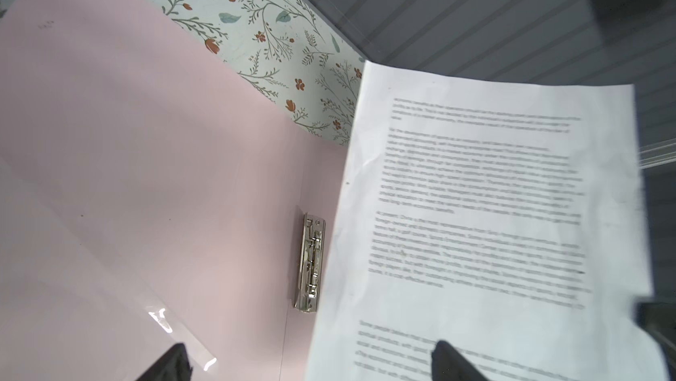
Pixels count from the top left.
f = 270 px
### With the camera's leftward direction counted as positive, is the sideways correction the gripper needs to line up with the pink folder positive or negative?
Positive

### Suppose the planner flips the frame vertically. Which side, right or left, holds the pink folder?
Left

